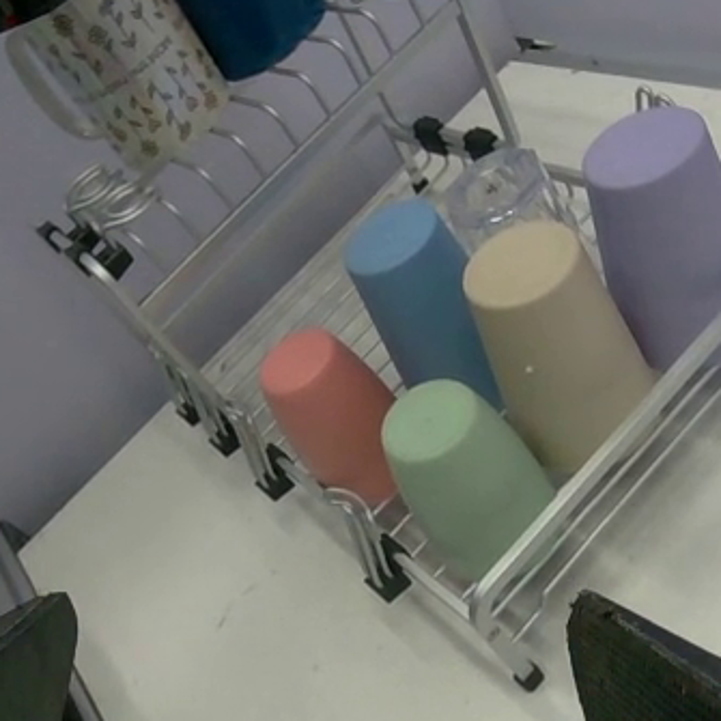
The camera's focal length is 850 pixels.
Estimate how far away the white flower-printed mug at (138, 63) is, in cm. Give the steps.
True span ≈ 10.1 cm
Edges: (57, 121), (190, 26)
Apparent span = √((190 − 57)² + (121 − 26)²) = 163 px
Distance = focal length × true span / apparent span = 850 × 10.1 / 163 = 52.7 cm
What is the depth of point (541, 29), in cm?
85.4
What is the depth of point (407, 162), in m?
0.77
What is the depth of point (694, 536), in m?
0.48
